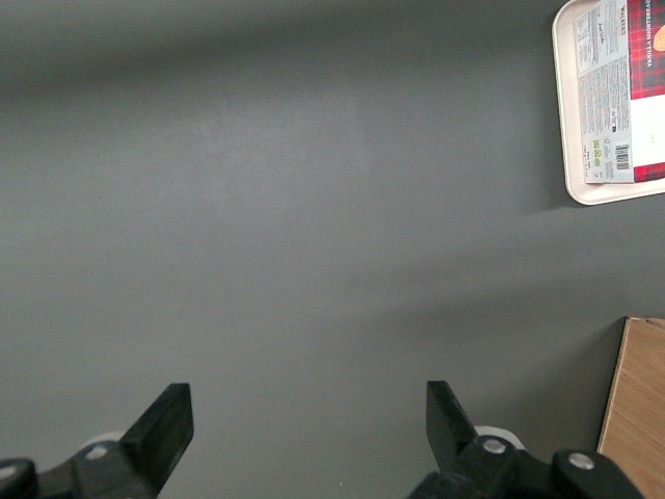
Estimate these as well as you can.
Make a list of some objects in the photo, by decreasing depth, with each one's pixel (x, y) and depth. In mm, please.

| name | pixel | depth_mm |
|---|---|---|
| white plastic tray | [563, 35] | 492 |
| red and white box | [620, 44] | 416 |

